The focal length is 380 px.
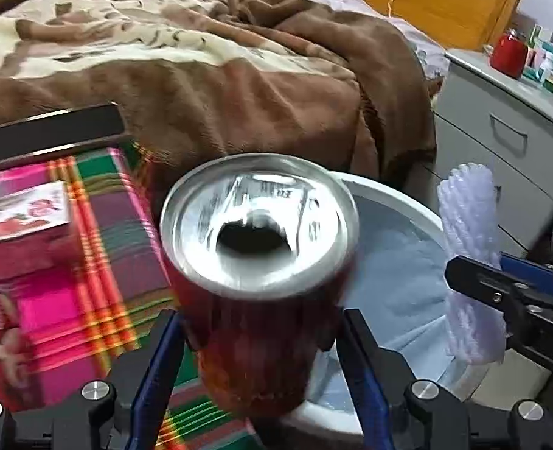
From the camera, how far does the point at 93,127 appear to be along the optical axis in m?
0.349

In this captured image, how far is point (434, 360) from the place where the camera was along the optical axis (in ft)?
0.948

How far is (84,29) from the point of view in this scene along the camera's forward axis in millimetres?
759

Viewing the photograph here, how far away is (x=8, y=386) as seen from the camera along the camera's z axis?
5.07 inches

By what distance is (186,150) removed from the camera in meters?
0.577

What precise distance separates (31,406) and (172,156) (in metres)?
0.468

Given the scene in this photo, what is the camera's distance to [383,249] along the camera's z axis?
0.365 meters

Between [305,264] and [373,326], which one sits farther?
[373,326]

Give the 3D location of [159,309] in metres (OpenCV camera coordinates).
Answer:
(-0.074, 0.053, 0.224)

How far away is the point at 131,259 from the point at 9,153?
0.195m

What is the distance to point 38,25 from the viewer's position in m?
0.758

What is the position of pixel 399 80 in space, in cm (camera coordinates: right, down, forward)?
(26.6, -30.8, 73.2)

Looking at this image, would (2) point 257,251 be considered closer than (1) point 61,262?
Yes

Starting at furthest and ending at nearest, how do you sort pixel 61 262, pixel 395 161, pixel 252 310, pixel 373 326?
pixel 395 161 > pixel 373 326 > pixel 61 262 > pixel 252 310

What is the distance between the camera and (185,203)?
0.361 feet

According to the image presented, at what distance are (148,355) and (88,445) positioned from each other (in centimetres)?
3.4

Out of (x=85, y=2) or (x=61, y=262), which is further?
(x=85, y=2)

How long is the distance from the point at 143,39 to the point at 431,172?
0.758m

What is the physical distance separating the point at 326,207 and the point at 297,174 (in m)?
0.017

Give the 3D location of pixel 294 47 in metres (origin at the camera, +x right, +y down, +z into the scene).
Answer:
(0.047, -0.431, 0.838)

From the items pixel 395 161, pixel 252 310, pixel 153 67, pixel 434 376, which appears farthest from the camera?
pixel 395 161

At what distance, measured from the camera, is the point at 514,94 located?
626 mm
